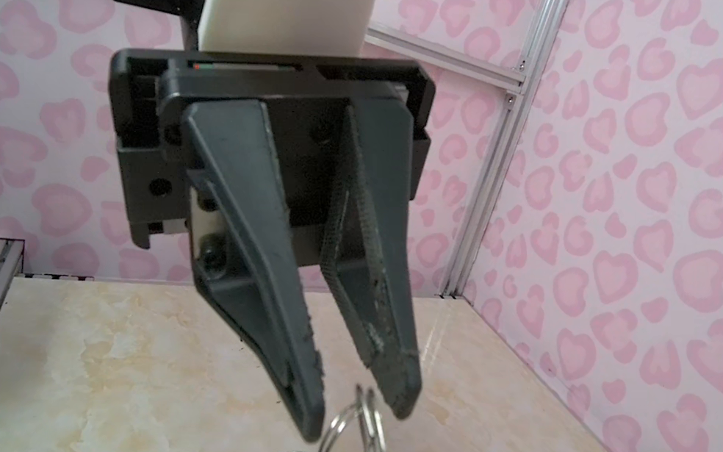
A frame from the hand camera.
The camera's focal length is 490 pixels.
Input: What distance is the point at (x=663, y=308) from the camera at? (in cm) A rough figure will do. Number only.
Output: 64
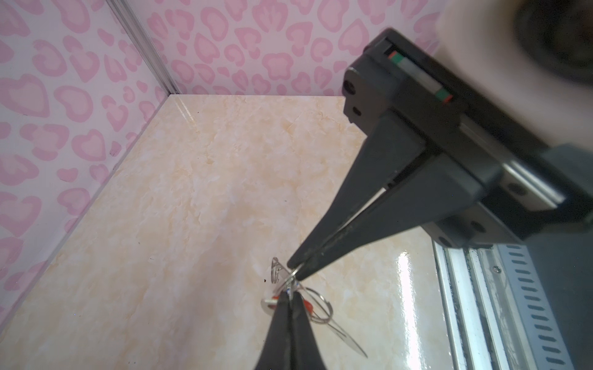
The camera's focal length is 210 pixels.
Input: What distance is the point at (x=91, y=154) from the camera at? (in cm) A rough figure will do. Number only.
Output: 50
